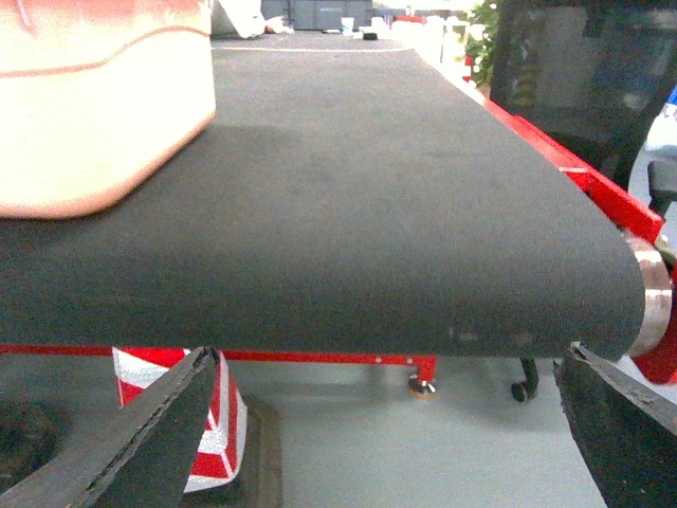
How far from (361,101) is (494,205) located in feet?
1.364

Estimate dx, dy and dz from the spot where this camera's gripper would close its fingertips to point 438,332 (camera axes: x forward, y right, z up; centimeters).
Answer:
(17.0, 5.0, -2.3)

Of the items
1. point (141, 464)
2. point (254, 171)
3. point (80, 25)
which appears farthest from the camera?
point (254, 171)

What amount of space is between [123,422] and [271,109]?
591mm

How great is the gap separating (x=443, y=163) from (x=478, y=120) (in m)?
0.204

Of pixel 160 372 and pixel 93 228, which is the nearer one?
pixel 93 228

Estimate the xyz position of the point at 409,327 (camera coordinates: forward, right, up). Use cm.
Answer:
(26.7, 4.0, -4.1)

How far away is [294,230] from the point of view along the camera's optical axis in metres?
0.290

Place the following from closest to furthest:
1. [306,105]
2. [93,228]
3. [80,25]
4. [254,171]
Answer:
[80,25] → [93,228] → [254,171] → [306,105]

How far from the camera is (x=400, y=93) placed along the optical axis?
2.364 feet

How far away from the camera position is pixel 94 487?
6.3 cm

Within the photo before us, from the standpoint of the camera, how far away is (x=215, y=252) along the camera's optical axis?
0.273 m

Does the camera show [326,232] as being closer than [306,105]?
Yes

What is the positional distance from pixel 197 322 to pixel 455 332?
6.44 inches

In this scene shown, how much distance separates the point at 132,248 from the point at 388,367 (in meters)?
1.049

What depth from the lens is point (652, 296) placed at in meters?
0.276

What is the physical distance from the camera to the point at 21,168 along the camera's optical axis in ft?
0.831

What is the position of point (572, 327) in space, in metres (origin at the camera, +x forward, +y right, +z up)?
(0.266, 0.143, -0.042)

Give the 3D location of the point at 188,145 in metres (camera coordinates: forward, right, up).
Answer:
(0.441, -0.164, 0.121)

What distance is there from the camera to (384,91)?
2.424 feet

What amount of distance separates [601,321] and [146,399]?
0.884 ft

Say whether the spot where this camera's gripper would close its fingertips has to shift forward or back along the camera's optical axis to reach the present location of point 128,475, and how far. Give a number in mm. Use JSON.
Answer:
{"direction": "back", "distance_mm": 31}

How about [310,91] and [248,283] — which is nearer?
[248,283]

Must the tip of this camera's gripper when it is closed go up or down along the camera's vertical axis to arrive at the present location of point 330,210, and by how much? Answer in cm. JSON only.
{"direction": "up", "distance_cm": 6.1}

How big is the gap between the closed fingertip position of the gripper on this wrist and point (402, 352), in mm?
186

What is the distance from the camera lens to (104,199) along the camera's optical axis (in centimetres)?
29.0

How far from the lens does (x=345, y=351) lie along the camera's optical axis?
0.887 feet
